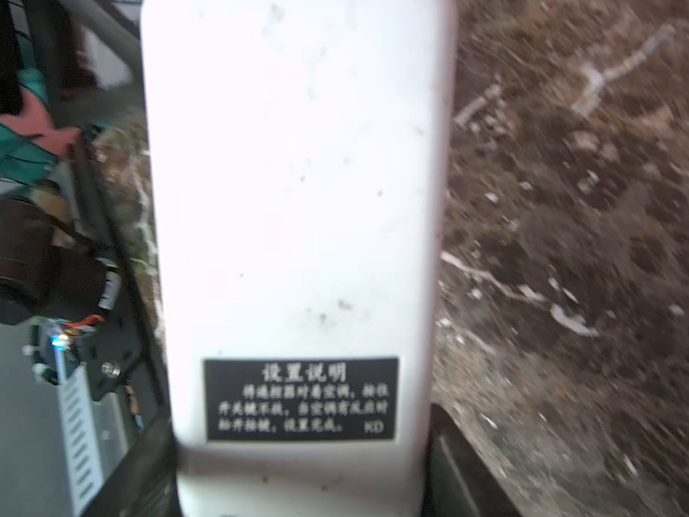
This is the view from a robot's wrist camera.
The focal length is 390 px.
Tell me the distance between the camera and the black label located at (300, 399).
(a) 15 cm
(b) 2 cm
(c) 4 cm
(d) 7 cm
(d) 7 cm
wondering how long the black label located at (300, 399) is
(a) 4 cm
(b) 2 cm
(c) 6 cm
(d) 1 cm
(a) 4 cm
